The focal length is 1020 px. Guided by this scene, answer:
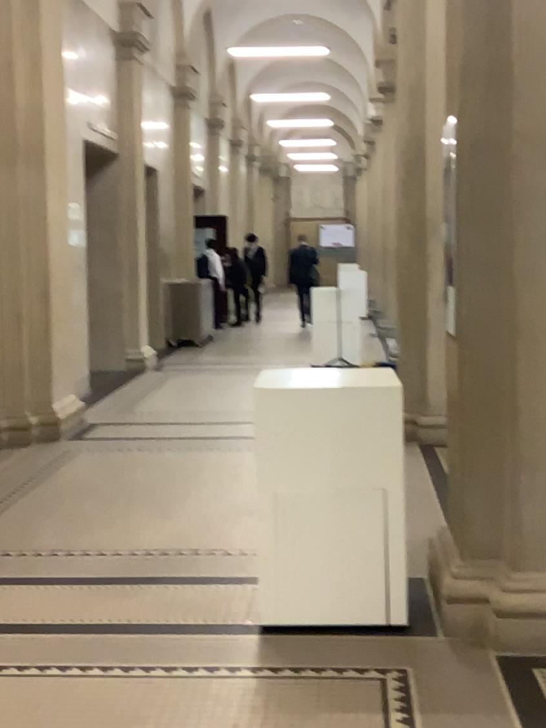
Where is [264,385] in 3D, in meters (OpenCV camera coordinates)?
(-0.03, 0.09, 4.24)

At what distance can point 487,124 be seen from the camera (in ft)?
12.8

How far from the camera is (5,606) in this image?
4.39m

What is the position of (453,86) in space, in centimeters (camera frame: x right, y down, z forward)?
(73, -112, 405)

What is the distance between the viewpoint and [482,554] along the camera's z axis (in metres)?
4.13

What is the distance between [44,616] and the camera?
14.1 feet

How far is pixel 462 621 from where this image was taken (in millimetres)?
4096

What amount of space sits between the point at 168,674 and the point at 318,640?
63 cm

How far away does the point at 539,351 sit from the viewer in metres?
3.94

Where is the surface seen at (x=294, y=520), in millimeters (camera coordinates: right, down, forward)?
(86, 625, 4169)

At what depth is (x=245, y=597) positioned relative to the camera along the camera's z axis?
14.7 feet

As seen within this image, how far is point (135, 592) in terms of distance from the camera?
4.55 m

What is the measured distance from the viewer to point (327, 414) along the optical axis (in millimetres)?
4091
